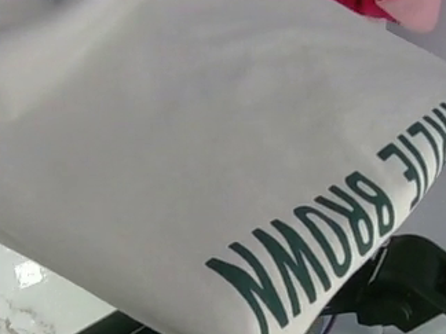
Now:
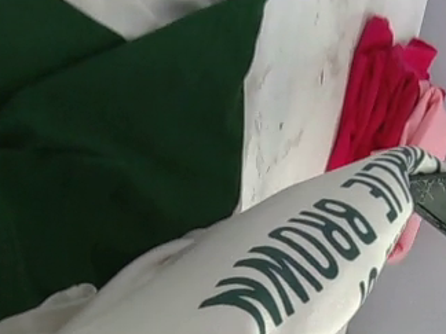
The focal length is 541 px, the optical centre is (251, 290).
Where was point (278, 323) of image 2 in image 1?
moved
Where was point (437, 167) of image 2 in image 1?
moved
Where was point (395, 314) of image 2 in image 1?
hidden
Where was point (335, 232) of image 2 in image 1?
moved
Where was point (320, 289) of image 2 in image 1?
moved
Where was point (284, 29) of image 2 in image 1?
out of view
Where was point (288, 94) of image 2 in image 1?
out of view
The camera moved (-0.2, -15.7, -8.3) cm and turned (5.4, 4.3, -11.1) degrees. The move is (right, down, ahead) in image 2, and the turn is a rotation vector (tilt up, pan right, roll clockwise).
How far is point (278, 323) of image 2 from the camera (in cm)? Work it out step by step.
Same point in image 1: it moved, so can't triangulate
Estimated depth ~ 16.0 cm
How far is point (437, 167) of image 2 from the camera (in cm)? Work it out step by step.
Same point in image 1: it moved, so can't triangulate
Estimated depth ~ 30.9 cm
